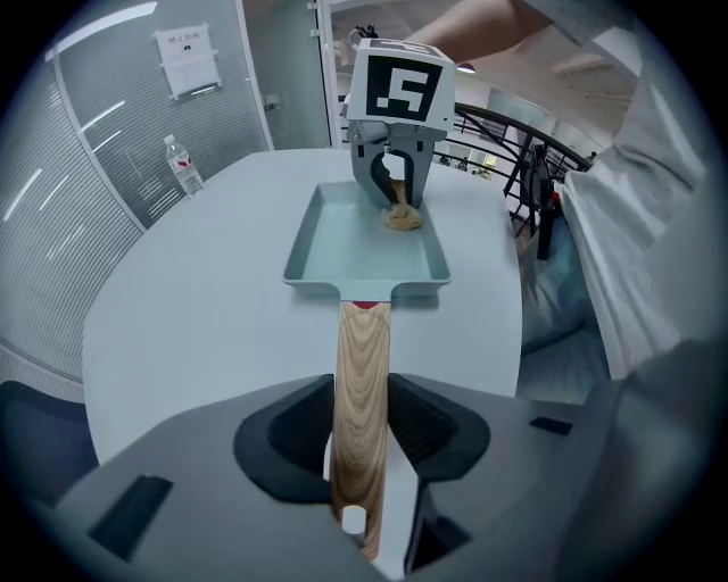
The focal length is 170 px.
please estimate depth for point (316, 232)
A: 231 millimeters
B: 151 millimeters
A
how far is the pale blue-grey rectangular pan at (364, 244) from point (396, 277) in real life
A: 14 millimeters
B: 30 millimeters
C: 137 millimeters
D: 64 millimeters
D
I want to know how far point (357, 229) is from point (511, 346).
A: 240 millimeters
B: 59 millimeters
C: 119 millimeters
A
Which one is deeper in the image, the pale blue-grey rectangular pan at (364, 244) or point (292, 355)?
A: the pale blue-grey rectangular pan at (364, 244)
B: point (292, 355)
A
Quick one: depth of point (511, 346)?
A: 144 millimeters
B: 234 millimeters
A
